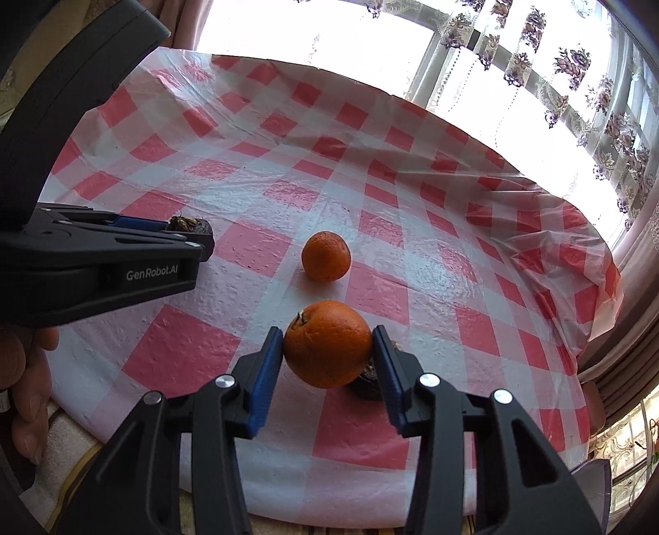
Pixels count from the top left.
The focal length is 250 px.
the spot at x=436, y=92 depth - 20 inches
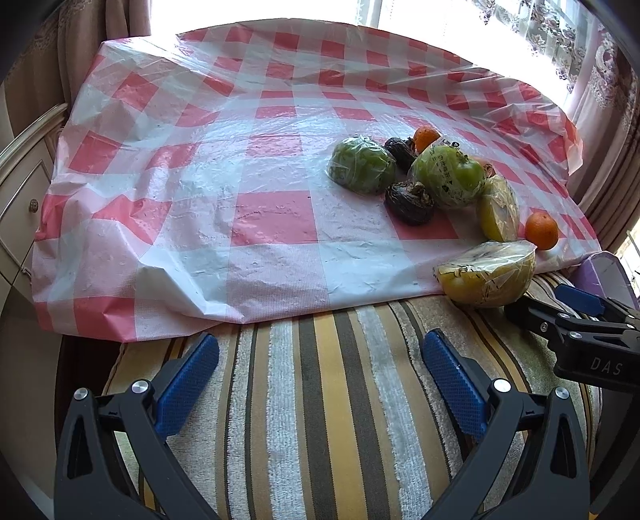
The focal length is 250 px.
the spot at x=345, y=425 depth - 3 inches
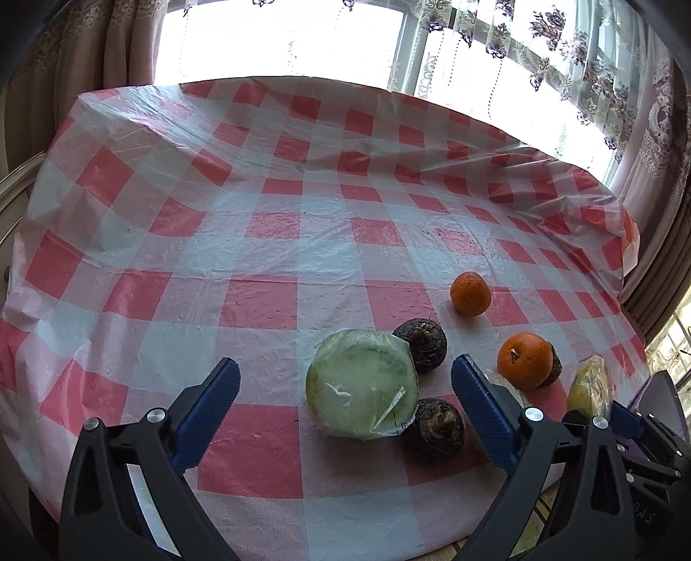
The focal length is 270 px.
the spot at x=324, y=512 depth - 4 inches
